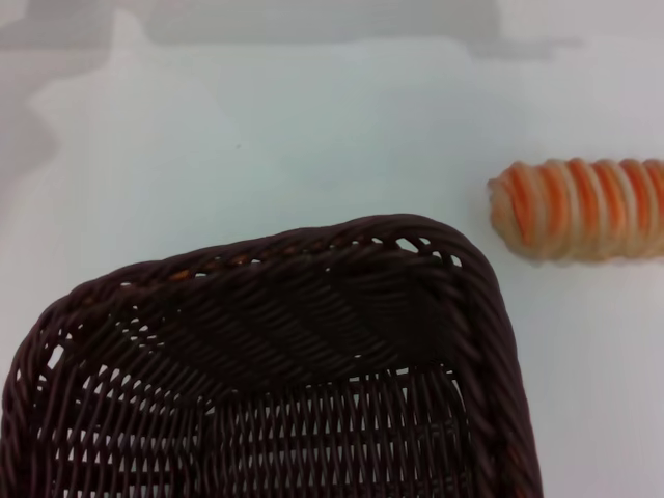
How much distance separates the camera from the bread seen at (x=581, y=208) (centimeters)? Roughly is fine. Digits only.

37

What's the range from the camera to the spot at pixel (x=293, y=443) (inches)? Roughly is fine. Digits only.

12

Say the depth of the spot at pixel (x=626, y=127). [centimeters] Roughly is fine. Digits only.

45

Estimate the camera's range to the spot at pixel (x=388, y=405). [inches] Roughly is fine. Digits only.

12

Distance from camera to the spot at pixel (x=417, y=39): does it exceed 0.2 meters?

Yes.

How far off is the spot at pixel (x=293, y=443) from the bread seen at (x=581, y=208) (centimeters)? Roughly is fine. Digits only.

21

